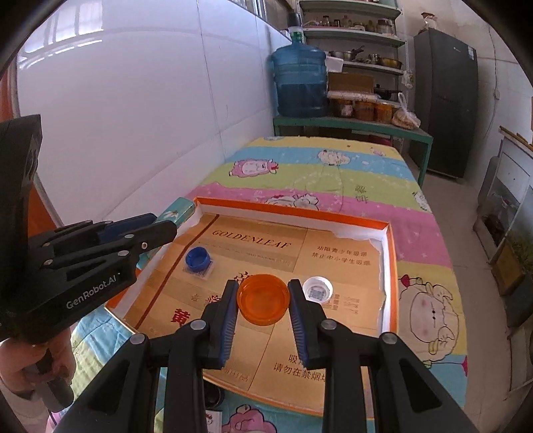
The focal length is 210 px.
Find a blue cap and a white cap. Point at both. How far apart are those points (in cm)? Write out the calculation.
Blue cap: at (198, 258), depth ≈ 25.1 cm
White cap: at (318, 287), depth ≈ 20.0 cm
Gap in the image plane ≈ 14.3 cm
Depth gap = 25.1 − 20.0 = 5.1 cm
Straight-line distance = √(gap in the image plane² + depth gap²) = √(14.3² + 5.1²) = 15.2 cm
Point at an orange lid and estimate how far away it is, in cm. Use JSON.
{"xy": [263, 298], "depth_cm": 11.3}
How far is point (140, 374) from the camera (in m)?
0.045
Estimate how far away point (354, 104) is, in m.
0.795
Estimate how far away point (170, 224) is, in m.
0.157
